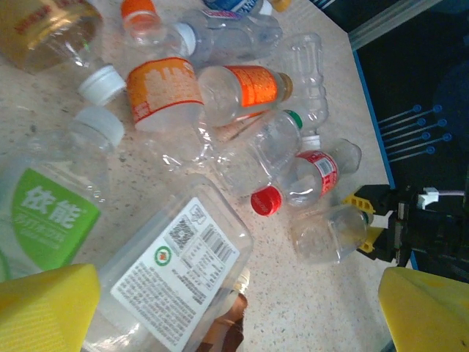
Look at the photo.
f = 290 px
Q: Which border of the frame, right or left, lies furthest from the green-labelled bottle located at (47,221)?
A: Right
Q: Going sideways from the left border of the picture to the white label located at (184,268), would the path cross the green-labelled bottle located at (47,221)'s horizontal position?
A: Yes
